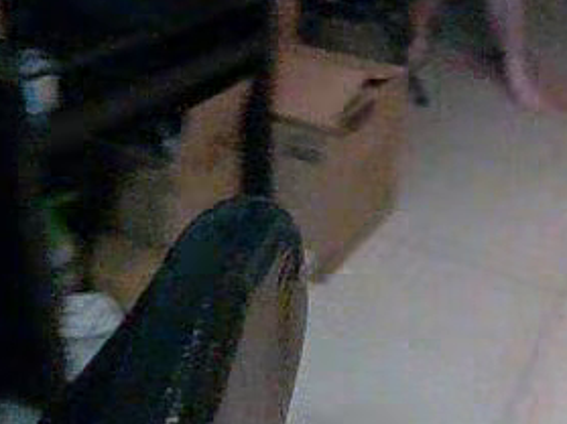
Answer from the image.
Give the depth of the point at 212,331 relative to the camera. 7.2 centimeters
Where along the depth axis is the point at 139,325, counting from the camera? 7.5 centimeters
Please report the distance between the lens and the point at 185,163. 125.4 centimeters
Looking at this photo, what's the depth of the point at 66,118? 101.1 centimeters
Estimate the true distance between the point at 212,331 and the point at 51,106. 98.8 centimeters
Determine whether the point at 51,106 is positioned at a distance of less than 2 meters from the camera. yes
